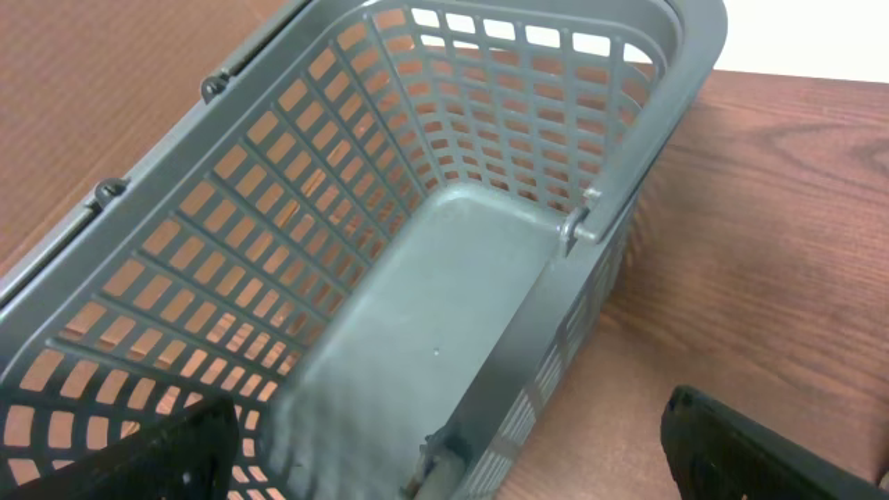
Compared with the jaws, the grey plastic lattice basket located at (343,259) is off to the left.
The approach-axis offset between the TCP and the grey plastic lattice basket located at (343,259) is 33.3 centimetres.
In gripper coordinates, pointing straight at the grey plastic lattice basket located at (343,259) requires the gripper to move down.
